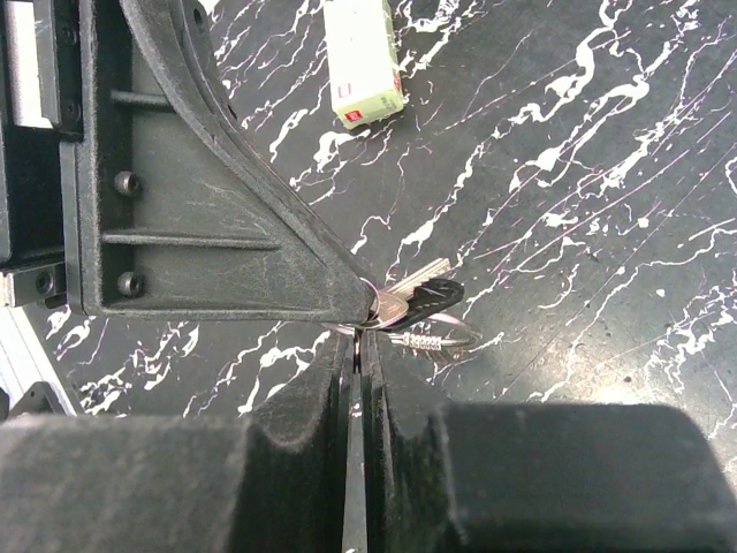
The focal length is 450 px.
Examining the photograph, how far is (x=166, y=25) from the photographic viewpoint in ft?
0.403

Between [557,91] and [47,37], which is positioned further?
[557,91]

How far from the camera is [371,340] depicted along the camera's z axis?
0.137 meters

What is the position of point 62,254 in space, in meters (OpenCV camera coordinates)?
(-0.089, -0.008, 0.130)

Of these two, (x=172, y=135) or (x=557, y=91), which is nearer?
(x=172, y=135)

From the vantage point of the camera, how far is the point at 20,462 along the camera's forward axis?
0.101 feet

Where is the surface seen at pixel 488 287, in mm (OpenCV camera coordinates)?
(87, 5, 331)

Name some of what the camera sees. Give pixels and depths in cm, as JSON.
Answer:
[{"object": "black-headed key", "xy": [432, 294], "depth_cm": 16.8}]

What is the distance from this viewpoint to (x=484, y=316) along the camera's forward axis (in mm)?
327

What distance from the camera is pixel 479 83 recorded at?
371 millimetres

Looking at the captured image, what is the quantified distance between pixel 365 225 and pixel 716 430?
35.2cm

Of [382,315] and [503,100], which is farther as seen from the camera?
[503,100]

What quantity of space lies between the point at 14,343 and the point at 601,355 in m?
0.600

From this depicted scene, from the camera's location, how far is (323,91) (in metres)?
0.428

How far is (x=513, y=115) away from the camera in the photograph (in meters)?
0.354

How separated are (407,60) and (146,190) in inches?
13.09

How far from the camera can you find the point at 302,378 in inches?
3.93
